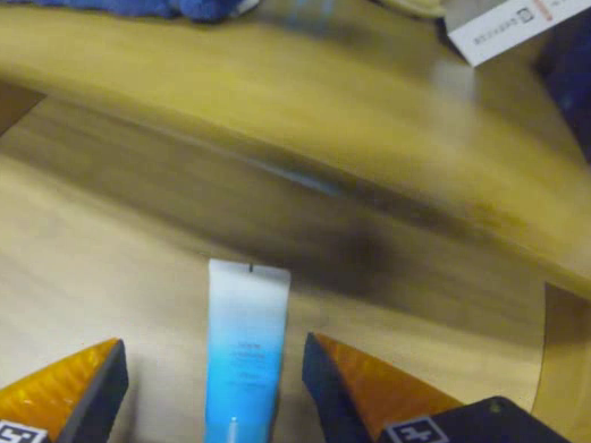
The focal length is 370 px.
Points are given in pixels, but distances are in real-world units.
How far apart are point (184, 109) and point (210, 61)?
0.131ft

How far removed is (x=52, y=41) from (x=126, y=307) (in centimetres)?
15.7

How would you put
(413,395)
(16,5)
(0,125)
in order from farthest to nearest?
(0,125), (16,5), (413,395)

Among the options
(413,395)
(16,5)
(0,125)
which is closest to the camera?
(413,395)

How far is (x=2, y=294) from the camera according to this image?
15.0cm

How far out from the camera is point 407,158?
0.135 meters

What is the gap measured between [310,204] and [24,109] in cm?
22.5

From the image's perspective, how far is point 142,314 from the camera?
0.172 metres

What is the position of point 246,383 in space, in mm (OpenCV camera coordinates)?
(-19, 86, 156)

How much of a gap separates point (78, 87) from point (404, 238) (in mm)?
211

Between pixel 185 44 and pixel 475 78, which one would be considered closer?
pixel 185 44

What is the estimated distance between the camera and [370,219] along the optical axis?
24.4 centimetres

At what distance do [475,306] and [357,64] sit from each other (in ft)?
0.623

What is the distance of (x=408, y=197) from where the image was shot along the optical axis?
123 mm

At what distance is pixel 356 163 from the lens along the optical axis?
0.407ft

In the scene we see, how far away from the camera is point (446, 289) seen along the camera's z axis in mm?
228

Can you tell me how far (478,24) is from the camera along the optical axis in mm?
204

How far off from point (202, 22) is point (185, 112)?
9.0 cm

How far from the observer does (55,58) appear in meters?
0.117

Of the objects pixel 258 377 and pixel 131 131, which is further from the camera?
pixel 131 131

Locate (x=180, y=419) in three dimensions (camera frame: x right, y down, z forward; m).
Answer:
(-0.050, 0.112, 0.151)

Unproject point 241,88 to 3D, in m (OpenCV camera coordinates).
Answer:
(-0.019, -0.058, 0.132)

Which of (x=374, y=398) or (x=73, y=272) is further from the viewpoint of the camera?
(x=73, y=272)
